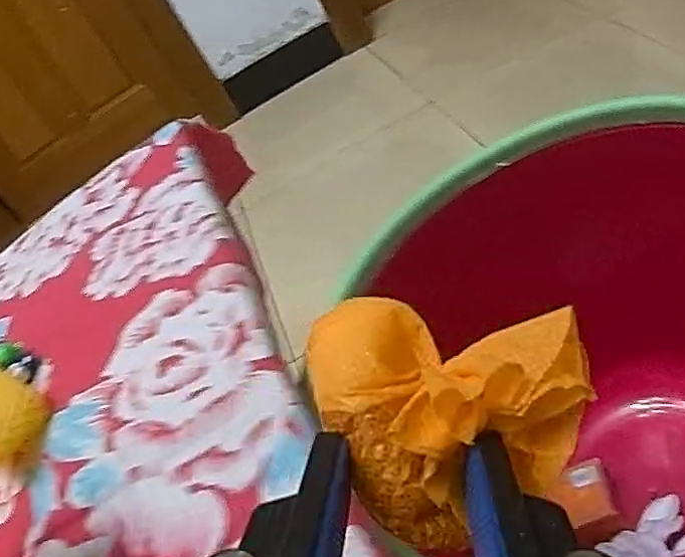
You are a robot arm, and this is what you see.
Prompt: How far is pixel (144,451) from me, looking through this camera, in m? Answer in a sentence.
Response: It's 0.234 m away.

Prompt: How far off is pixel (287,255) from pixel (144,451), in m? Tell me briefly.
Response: Around 1.017 m, point to point.

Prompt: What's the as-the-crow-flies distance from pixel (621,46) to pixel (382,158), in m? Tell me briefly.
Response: Somewhere around 0.609 m.

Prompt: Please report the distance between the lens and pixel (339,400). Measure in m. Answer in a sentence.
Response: The camera is 0.124 m from pixel (339,400).

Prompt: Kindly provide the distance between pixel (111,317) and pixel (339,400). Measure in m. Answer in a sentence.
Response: I'd say 0.225 m.

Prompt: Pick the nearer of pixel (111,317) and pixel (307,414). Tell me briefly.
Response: Pixel (307,414).

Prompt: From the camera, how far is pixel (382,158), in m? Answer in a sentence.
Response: I'd say 1.317 m.

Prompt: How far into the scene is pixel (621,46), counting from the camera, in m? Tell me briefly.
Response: 1.232 m or so.

